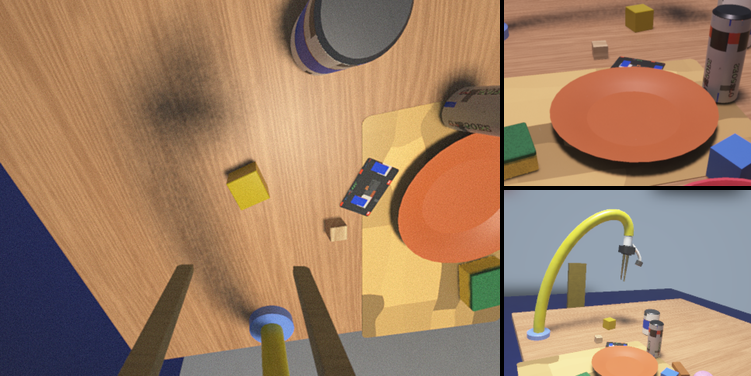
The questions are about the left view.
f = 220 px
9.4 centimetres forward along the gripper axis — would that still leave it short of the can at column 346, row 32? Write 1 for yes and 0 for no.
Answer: 1
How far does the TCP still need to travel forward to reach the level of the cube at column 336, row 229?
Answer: ~21.7 centimetres
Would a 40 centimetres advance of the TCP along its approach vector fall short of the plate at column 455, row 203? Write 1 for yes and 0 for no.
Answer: 0
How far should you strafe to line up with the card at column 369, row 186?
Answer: Right by 18.5 centimetres
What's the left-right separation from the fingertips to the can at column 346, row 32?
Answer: Right by 7.6 centimetres
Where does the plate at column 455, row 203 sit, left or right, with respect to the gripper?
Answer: Right
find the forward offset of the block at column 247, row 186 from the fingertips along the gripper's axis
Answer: ~19.3 centimetres
